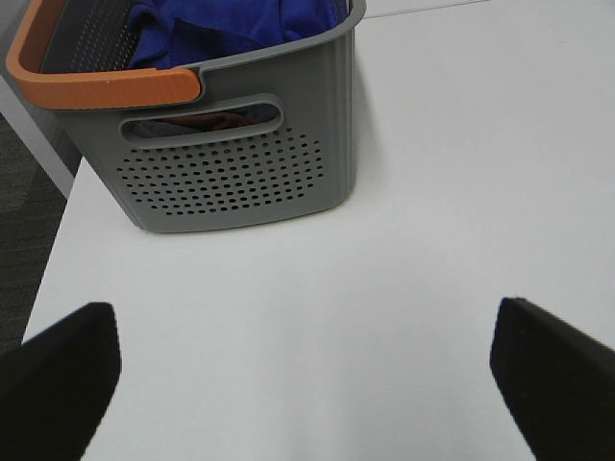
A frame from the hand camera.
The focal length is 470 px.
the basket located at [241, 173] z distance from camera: 15.5 inches
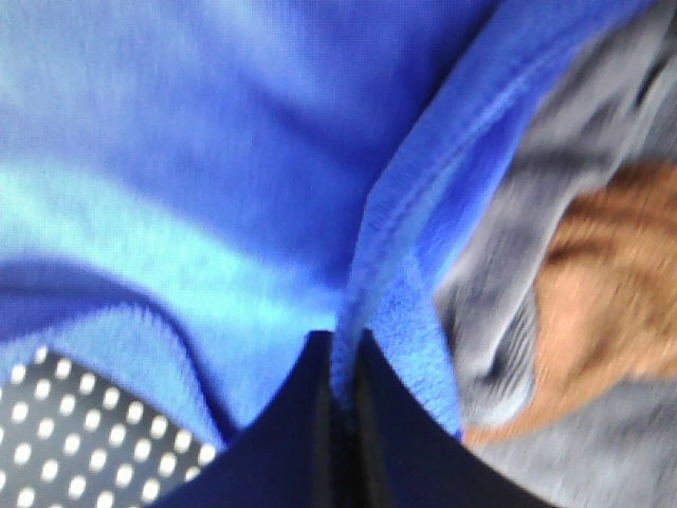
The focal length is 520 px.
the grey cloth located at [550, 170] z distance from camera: 5.8 inches
